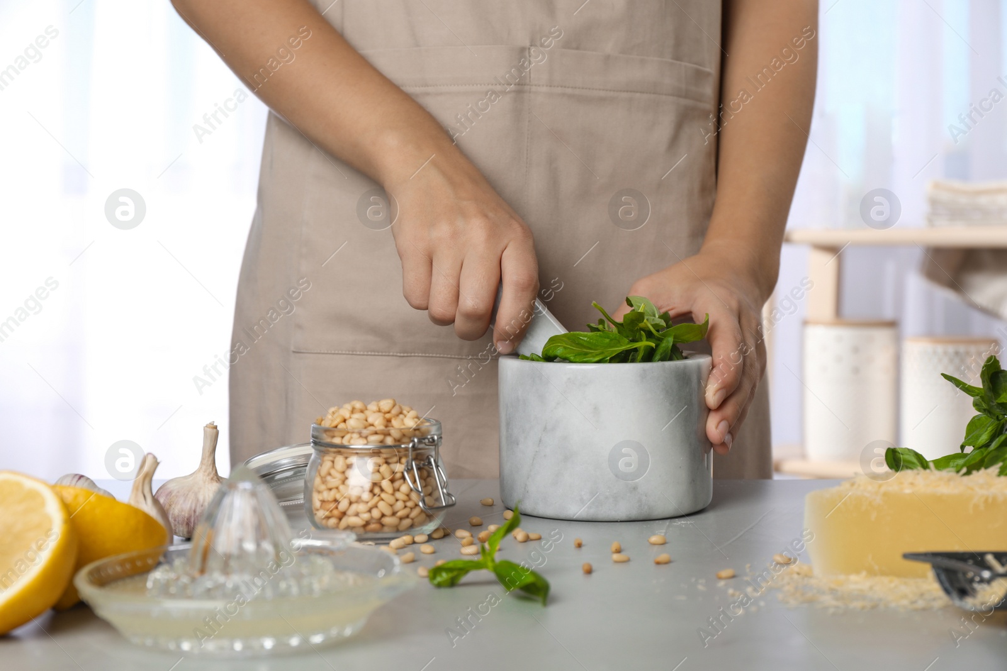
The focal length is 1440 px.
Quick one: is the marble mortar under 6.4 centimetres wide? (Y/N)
N
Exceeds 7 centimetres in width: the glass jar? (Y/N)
Y
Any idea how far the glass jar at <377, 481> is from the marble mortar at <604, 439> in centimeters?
approx. 14.6 centimetres
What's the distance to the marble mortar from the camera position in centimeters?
approx. 89.9 centimetres
